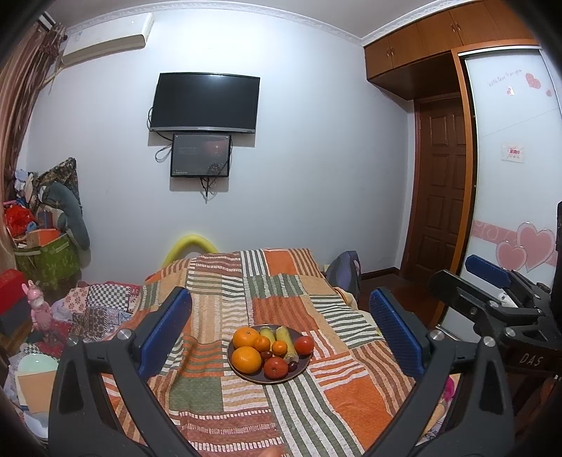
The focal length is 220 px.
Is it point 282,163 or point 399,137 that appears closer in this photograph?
point 282,163

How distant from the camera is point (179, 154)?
1212 millimetres

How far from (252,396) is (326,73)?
2059 mm

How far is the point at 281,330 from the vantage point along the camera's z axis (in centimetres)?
48.7

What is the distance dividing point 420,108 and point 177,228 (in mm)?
2613

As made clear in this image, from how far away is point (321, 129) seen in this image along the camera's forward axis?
1592 mm

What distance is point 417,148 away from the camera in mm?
1871

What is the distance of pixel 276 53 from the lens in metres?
1.314

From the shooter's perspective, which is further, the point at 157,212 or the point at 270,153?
the point at 270,153

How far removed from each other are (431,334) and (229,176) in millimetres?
1490

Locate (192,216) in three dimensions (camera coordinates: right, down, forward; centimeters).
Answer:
(-62.1, -7.3, 140.3)

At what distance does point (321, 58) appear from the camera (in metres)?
1.435

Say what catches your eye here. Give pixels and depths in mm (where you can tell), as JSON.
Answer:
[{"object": "striped patchwork bedspread", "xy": [299, 291], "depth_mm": 730}, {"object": "TV", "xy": [205, 101], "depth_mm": 1188}, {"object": "dark round plate", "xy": [304, 365], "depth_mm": 395}, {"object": "wardrobe", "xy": [509, 175]}]

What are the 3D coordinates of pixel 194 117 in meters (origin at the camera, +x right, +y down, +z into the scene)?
(-0.569, -0.710, 1.187)

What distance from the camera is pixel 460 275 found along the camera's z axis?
1000 millimetres

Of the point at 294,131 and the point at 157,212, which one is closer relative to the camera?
the point at 157,212

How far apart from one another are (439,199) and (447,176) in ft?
0.783

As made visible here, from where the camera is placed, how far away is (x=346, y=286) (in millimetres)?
1595
